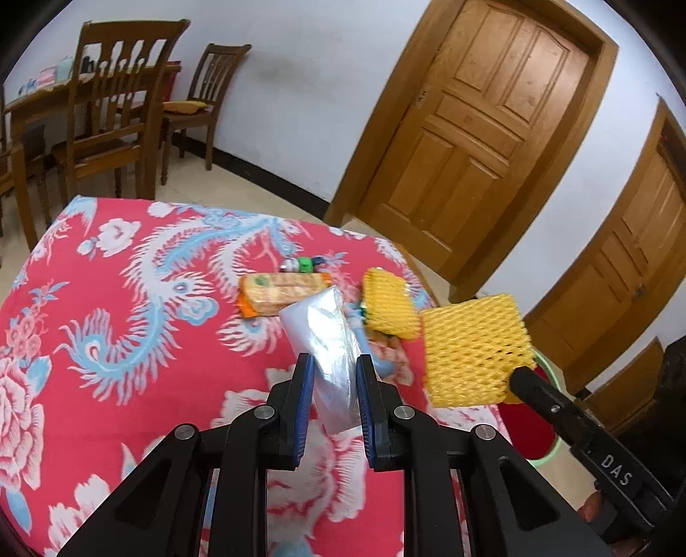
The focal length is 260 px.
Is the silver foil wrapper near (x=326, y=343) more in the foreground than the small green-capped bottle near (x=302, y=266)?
Yep
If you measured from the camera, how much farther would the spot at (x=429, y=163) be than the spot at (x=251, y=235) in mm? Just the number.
1031
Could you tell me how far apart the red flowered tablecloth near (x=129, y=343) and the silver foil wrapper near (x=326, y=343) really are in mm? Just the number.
171
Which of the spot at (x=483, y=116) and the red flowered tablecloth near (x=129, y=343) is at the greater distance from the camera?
spot at (x=483, y=116)
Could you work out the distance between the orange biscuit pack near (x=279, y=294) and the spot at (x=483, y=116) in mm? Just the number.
1541
